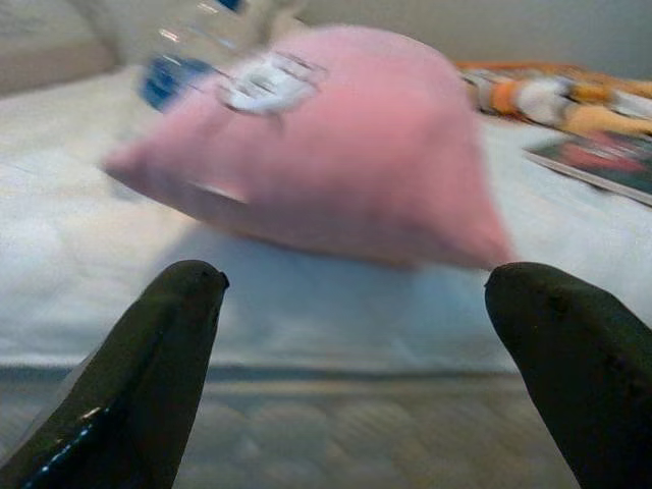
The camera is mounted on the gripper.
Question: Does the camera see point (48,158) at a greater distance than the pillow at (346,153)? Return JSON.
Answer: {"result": true}

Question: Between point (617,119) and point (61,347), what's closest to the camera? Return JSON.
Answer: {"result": "point (61,347)"}

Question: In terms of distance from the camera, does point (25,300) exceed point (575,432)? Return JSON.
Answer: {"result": true}

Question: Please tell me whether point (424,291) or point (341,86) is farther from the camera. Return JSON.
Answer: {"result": "point (424,291)"}

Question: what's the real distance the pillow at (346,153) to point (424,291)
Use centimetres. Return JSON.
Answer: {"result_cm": 13.3}

